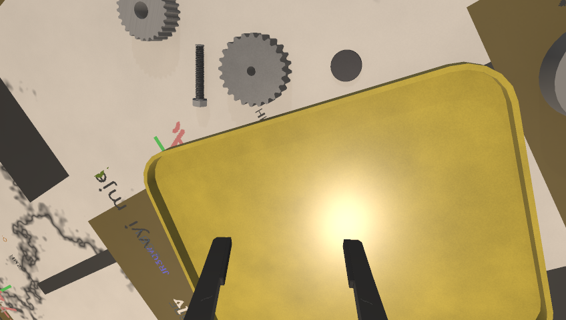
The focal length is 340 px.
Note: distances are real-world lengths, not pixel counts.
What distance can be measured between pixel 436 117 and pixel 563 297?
139 millimetres

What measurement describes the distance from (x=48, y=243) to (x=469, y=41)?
0.391 meters

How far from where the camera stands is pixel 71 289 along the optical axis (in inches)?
13.79

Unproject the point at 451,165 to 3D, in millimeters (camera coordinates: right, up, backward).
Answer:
(99, -3, -200)

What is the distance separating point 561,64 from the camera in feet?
0.512

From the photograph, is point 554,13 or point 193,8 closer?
point 554,13

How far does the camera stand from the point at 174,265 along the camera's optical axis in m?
0.296

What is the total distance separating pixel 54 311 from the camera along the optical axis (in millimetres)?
372

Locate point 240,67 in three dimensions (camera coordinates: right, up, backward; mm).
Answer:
(-26, 56, -206)

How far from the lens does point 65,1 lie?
0.241m

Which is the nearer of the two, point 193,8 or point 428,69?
point 428,69

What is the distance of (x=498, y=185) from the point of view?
19.6 centimetres

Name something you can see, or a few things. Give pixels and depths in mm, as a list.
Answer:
- bolt (199, 78): 223 mm
- tray (372, 185): 218 mm
- gear (264, 65): 201 mm
- coin (346, 65): 199 mm

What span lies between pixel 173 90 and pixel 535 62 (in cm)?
21.6

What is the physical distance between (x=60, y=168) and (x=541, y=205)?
0.357m

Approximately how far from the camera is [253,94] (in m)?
0.209

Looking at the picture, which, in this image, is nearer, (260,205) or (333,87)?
(333,87)

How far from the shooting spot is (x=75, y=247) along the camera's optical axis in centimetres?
32.6
